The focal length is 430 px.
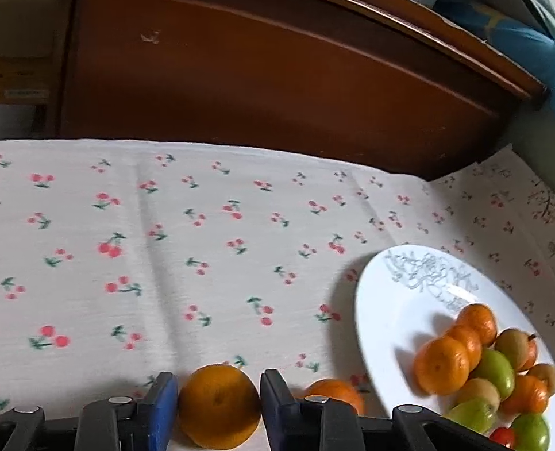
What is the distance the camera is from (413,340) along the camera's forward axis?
25.7 cm

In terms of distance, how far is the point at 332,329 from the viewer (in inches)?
9.54

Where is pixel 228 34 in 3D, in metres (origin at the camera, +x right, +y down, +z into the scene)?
(-0.035, -0.152, 0.315)

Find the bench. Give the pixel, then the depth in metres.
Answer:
(49, 255), 0.201 metres

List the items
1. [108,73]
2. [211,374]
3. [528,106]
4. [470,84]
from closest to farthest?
[211,374] < [108,73] < [470,84] < [528,106]

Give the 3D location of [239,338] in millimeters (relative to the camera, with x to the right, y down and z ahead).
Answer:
(-19, 57, 211)

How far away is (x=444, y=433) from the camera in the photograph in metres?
0.084

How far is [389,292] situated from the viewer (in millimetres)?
273

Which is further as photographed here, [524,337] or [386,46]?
[386,46]

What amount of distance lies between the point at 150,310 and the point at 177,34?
21.8 cm

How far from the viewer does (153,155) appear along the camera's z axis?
29.2 centimetres

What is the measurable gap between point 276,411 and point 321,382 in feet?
0.257

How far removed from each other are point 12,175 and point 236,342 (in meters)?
0.171

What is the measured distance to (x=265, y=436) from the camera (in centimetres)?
17.6

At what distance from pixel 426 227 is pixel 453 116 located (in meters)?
0.129

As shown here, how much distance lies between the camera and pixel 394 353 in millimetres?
236

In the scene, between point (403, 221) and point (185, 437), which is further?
point (403, 221)

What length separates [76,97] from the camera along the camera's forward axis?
31.6cm
